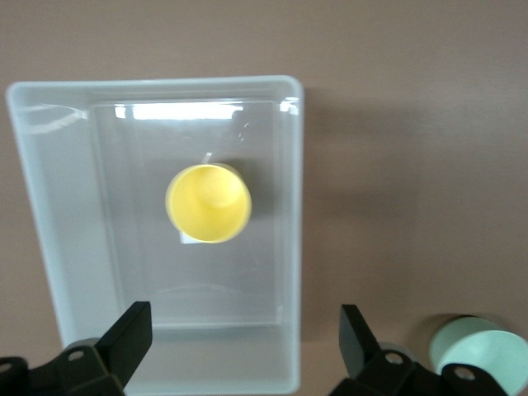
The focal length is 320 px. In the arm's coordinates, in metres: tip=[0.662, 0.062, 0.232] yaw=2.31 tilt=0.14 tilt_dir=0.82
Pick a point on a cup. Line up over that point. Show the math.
Cup: at (208, 198)
Where the gripper would land: (256, 210)
Gap right in the picture ~ -0.057 m
Gap up in the picture ~ 0.018 m
Picture right, in the arm's axes = (cos(yaw), sin(yaw)) = (cos(2.31), sin(2.31)) = (-0.674, 0.739)
Picture up, in the arm's axes = (-sin(yaw), cos(yaw)) = (-0.739, -0.674)
Move = gap right * picture right + gap up * picture up = -0.057 * (-0.674, 0.739) + 0.018 * (-0.739, -0.674) = (0.025, -0.054) m
Goal = tip + move = (0.662, 0.062) + (0.025, -0.054) = (0.687, 0.008) m
Distance to move = sqrt(0.025**2 + (-0.054)**2) = 0.060 m
Already lined up (within 0.02 m)? 0.060 >= 0.02, so no
